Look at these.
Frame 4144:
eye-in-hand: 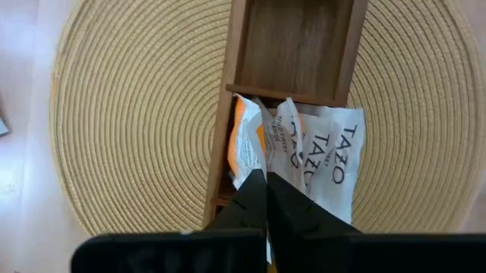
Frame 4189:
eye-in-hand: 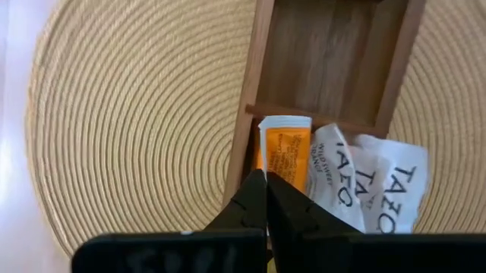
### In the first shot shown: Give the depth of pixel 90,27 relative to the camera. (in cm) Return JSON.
{"estimate_cm": 20.7}

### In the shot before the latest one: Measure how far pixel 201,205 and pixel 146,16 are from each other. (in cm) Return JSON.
{"estimate_cm": 17.0}

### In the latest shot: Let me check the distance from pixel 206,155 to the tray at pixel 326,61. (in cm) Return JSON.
{"estimate_cm": 10.9}

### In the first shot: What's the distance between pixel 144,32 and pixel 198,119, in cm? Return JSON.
{"estimate_cm": 8.5}

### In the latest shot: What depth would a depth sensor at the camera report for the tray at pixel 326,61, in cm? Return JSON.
{"estimate_cm": 16.7}

